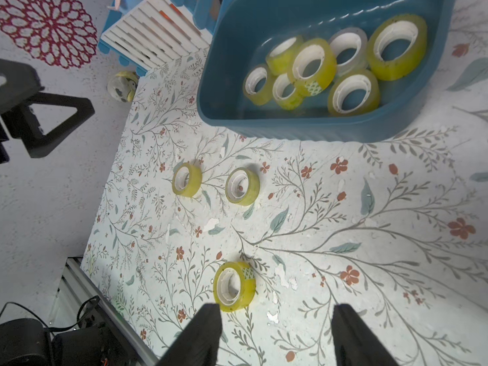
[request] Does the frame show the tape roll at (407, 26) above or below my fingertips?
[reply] Above
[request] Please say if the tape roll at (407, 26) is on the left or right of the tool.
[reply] Right
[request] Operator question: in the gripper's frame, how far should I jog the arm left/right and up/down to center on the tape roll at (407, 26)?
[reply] Right: 115 mm, up: 122 mm
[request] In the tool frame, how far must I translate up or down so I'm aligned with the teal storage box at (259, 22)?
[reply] Up: 144 mm
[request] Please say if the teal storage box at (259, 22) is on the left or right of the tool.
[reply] Left
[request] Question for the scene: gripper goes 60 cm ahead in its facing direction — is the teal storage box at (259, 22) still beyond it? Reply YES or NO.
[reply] NO
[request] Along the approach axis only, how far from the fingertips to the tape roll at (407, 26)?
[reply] Approx. 174 mm
